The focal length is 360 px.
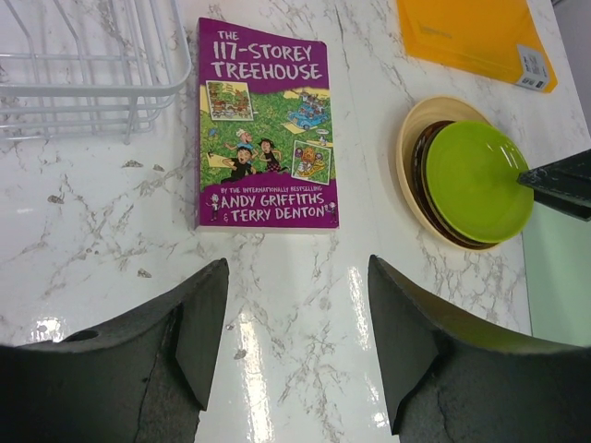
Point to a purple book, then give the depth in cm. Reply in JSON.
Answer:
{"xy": [265, 138], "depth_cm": 33.0}

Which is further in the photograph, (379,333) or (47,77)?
(47,77)

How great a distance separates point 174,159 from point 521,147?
0.506 meters

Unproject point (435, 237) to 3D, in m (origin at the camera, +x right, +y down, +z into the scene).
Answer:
(0.160, 0.018, 0.429)

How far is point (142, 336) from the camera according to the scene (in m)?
0.074

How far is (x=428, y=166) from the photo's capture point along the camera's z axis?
1.318 ft

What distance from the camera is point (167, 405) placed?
0.084m

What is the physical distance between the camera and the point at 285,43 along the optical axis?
1.181 ft

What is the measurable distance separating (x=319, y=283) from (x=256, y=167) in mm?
126

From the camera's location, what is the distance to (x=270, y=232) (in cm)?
33.1

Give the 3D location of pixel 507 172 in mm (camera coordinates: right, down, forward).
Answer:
(261, -64, 454)

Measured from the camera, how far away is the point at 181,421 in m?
0.093

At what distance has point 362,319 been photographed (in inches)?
14.30

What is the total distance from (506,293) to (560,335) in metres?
0.114

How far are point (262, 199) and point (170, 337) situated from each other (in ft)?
0.773

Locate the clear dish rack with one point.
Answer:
(83, 74)

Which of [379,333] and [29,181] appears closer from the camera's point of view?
[379,333]

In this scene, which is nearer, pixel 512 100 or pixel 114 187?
pixel 114 187

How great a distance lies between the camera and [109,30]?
31.4cm
